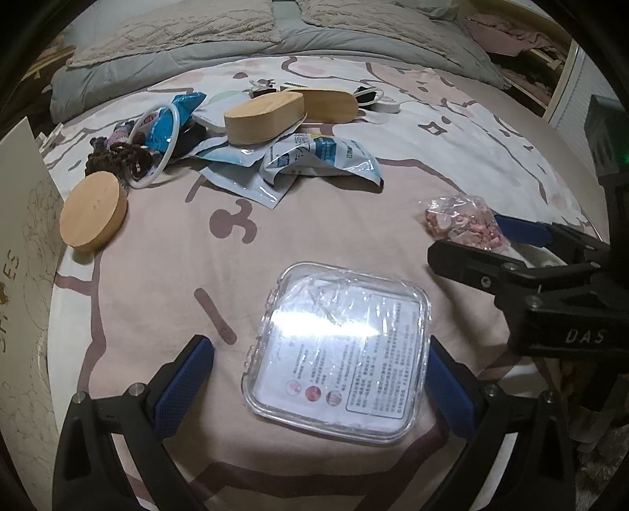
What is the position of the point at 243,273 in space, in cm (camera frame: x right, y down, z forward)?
(-3.5, 0.2, 12.2)

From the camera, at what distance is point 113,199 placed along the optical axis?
12.8cm

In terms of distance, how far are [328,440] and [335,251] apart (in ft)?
0.312

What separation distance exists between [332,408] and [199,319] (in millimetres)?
74

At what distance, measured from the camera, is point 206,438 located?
0.079 metres

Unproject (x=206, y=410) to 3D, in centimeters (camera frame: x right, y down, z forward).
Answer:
(-4.6, 6.1, 8.6)

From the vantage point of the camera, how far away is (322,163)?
158 millimetres

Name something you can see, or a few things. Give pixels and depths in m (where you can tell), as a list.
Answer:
- round wooden lid [92, 212]
- white shoe box [19, 236]
- clear square plastic box [337, 354]
- bag [459, 223]: 0.139 m

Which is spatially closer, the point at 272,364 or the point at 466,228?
the point at 272,364

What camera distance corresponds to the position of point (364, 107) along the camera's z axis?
0.790 ft

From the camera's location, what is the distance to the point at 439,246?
4.31 inches

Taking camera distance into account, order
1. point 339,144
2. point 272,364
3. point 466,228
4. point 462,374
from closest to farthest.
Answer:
point 462,374, point 272,364, point 466,228, point 339,144

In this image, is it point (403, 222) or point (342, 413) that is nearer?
point (342, 413)

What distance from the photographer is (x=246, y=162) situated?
0.152 metres

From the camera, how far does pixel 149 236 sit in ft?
0.439

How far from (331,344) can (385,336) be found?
0.076 ft

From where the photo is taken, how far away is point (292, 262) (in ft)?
0.415

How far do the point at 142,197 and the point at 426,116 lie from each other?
1.107 feet
